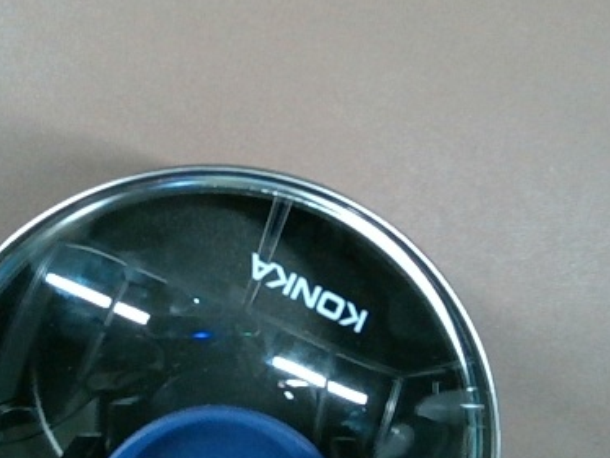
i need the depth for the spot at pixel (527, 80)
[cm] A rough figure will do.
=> I'd say 28 centimetres.
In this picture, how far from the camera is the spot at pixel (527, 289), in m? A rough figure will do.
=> Close to 0.28 metres.
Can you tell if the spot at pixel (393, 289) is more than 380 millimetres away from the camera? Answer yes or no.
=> no
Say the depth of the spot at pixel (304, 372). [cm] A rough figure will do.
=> I'd say 20 centimetres.
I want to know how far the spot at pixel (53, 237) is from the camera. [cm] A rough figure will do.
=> 18 centimetres, roughly.
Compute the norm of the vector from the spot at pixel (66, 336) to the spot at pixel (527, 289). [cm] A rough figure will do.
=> Somewhere around 19 centimetres.
